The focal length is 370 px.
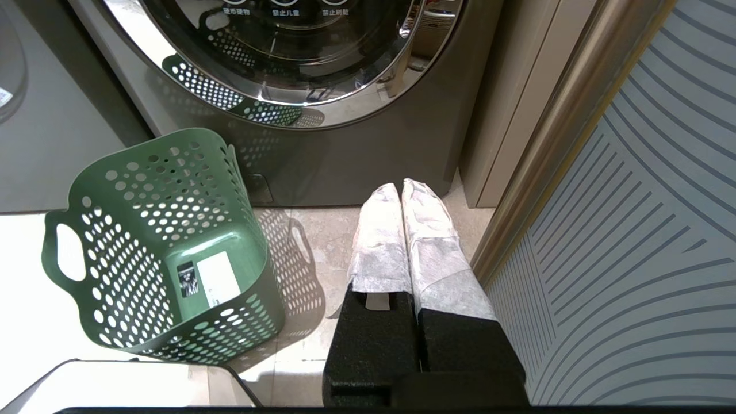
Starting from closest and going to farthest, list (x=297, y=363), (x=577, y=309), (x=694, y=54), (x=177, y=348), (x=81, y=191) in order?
(x=694, y=54), (x=577, y=309), (x=177, y=348), (x=81, y=191), (x=297, y=363)

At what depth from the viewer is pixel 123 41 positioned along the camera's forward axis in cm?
60.0

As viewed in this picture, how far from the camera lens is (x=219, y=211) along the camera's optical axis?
0.881 m

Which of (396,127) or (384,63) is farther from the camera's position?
(396,127)

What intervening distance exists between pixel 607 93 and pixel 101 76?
0.813 meters

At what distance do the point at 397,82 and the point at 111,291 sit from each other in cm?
59.3

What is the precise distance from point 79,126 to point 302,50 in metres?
0.512

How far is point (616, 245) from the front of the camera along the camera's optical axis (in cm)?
28.3

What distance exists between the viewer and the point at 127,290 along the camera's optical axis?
0.655 meters

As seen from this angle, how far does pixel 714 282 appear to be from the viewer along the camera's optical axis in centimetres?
20.3

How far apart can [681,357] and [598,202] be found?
0.411 feet

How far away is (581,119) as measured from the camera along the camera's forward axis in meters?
0.304

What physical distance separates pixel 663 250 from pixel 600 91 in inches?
4.97

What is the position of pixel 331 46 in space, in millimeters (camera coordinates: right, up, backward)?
(-62, 263, -601)

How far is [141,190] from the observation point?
74.6 cm

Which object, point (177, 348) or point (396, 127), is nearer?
point (177, 348)

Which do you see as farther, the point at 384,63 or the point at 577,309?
the point at 384,63

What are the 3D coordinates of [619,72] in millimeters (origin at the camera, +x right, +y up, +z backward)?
(182, 99, -267)

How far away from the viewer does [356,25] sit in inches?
22.60

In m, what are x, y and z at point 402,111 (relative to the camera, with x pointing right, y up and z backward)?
(0.063, 0.185, -0.708)

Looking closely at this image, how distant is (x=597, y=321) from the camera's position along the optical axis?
1.013 feet

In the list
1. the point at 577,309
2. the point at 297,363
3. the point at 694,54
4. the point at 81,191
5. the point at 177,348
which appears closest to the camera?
the point at 694,54

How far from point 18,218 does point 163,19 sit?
78.6 cm
